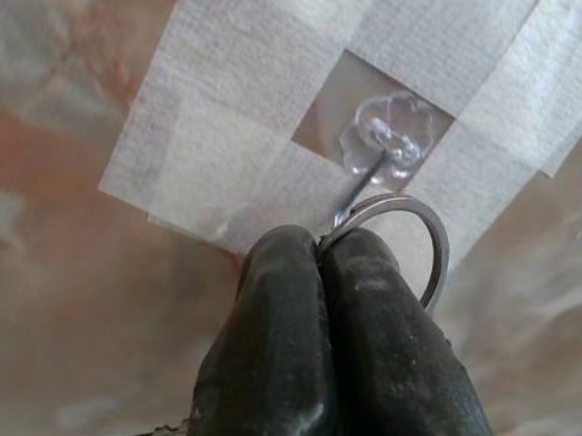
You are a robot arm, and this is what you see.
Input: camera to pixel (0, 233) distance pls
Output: 10.5 centimeters
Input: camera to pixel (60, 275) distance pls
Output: 11.5 centimeters
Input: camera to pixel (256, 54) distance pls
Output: 9.7 centimeters
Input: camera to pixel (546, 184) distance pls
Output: 13.2 centimeters
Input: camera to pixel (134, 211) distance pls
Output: 11.0 centimeters
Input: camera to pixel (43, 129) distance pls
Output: 9.5 centimeters
